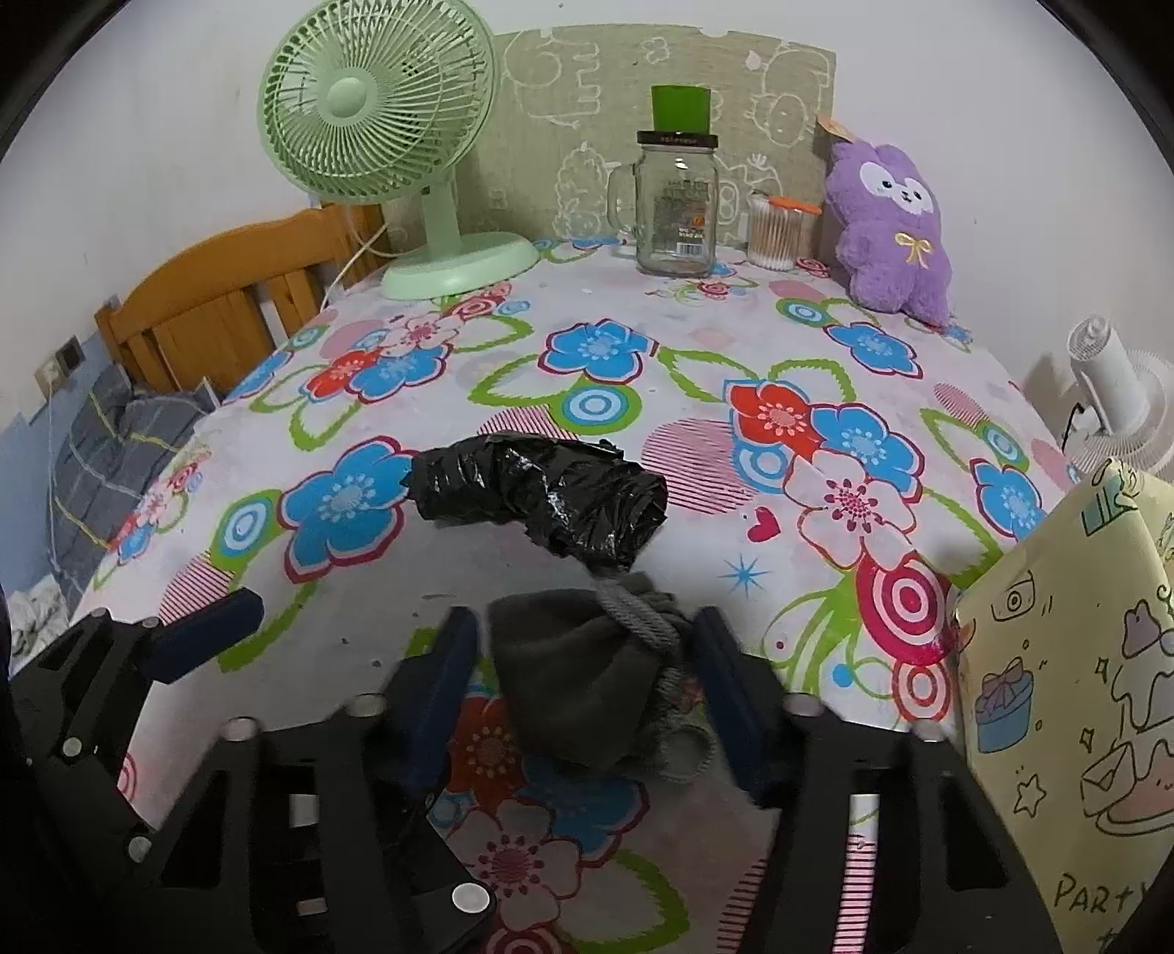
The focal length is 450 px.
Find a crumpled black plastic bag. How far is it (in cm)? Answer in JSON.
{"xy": [544, 500], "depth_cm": 15.5}
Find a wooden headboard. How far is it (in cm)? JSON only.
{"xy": [221, 309], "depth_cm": 55.5}
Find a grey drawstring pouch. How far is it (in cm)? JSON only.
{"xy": [588, 676], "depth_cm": 10.9}
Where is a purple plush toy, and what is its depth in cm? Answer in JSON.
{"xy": [892, 228], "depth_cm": 29.2}
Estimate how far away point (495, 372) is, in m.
0.270
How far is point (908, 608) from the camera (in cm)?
14.4
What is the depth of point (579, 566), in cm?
17.0
